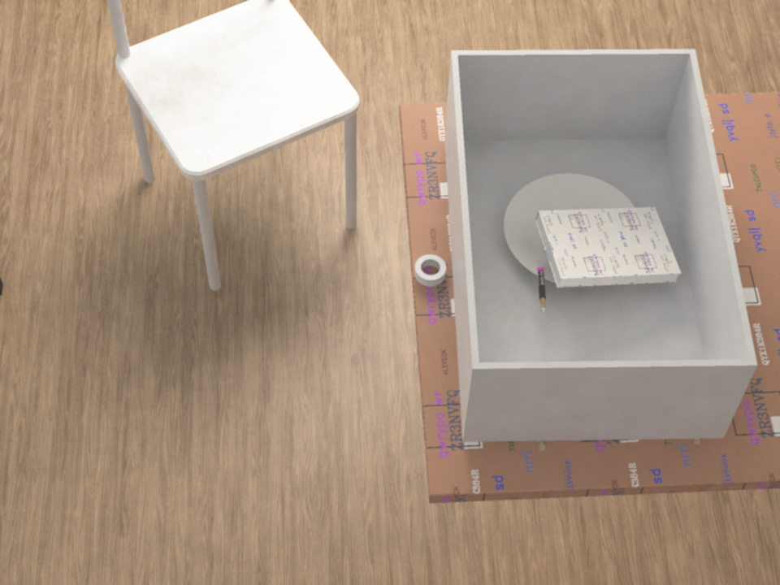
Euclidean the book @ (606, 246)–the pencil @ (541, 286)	0.13 m.
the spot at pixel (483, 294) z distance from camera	2.27 m.
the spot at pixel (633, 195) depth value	2.39 m.
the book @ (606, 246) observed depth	2.25 m.
